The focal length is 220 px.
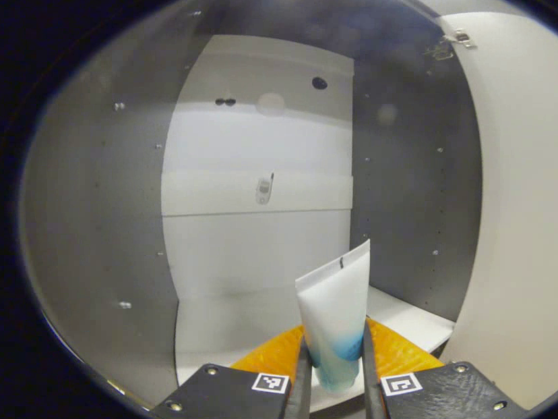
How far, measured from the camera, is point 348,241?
0.493 metres

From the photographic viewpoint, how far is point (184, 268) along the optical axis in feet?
1.324

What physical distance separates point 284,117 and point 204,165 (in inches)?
7.78

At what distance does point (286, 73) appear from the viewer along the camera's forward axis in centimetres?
41.1

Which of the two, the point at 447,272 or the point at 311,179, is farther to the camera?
the point at 311,179

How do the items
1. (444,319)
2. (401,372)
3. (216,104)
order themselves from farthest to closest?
1. (216,104)
2. (444,319)
3. (401,372)

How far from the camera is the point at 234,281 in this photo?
0.433m

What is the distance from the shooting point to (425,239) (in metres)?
0.297

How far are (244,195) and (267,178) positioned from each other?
60mm

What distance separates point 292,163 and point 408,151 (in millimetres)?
231

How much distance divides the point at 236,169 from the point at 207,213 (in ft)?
0.360

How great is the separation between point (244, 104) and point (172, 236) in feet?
1.072

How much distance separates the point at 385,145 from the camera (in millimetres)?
379

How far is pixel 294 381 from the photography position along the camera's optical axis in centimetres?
6.6

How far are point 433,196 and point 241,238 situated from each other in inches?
14.41

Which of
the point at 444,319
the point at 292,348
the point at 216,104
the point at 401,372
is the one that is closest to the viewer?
the point at 401,372

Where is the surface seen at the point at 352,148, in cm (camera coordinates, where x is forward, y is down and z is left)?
(47.5, -16.9, -16.7)

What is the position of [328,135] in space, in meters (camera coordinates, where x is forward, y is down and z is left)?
(0.454, -0.190, -0.104)

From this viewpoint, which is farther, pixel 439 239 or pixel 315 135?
pixel 315 135

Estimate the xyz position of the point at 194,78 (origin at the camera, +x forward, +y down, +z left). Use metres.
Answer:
(0.366, -0.317, 0.210)

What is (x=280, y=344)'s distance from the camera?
0.332 ft

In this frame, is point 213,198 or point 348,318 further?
point 213,198

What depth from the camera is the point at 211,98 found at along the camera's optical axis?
381mm
